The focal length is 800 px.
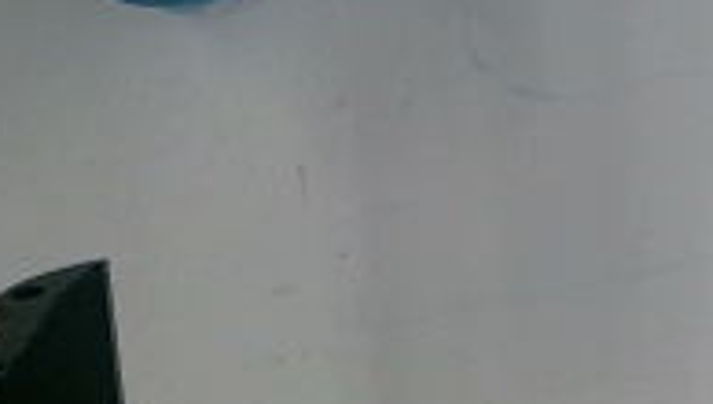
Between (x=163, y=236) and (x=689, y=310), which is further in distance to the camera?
(x=689, y=310)

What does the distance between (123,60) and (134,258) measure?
0.069m

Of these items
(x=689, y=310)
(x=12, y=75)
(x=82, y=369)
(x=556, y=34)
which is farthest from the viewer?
(x=689, y=310)

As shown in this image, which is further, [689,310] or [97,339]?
[689,310]

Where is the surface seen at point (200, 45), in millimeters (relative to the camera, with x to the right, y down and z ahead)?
(-52, -52, 270)

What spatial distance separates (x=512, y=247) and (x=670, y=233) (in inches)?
2.48

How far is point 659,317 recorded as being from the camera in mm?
316

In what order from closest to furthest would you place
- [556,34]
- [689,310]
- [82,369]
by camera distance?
[82,369]
[556,34]
[689,310]

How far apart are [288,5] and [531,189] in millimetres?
109

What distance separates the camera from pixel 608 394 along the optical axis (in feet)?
1.052

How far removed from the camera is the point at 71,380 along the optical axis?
0.089 metres

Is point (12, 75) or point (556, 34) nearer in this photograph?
point (12, 75)

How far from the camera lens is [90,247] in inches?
11.00

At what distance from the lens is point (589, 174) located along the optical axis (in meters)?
0.299

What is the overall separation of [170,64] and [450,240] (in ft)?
0.385

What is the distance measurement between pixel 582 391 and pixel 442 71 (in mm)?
140

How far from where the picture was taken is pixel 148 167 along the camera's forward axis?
10.87 inches

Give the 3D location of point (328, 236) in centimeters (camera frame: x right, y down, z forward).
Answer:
(-1.0, 1.3, 29.0)

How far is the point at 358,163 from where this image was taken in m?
0.286

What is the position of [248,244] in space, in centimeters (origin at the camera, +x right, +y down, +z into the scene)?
(-3.9, 1.5, 28.7)

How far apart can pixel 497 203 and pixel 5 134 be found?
0.174 m

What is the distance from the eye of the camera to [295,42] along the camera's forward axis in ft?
0.898

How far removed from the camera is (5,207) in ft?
0.893
